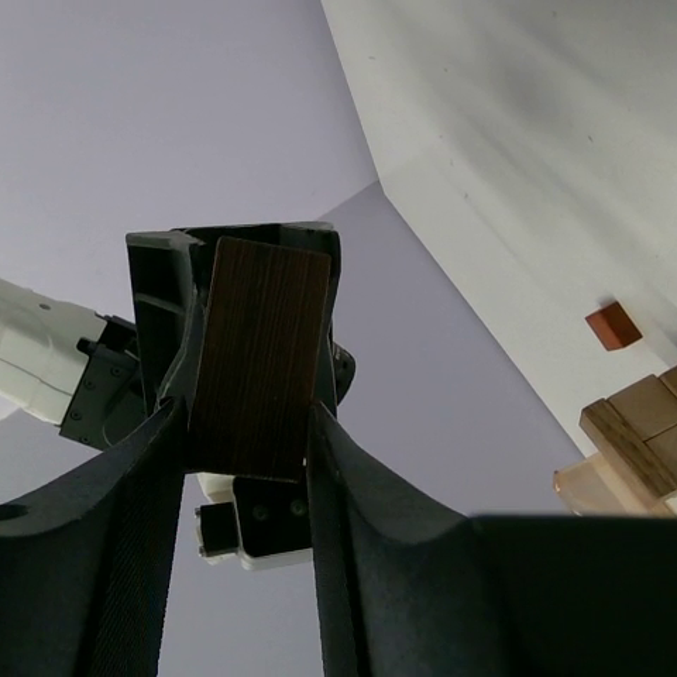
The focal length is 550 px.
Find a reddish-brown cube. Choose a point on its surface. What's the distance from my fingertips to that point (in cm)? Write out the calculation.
Where the fingertips would meet: at (246, 407), depth ≈ 14.9 cm
Reddish-brown cube: at (611, 323), depth ≈ 37.8 cm
Ahead = object depth - fingertip depth = 37.8 - 14.9 = 22.9 cm
Right of the fingertips ≈ 24.3 cm
Down from the fingertips ≈ -3.0 cm
Distance = sqrt(ahead^2 + right^2 + down^2) = sqrt(22.9^2 + 24.3^2 + (-3.0)^2) = 33.5 cm
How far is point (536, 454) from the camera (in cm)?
70.5
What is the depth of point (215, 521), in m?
0.267
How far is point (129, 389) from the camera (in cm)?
30.6
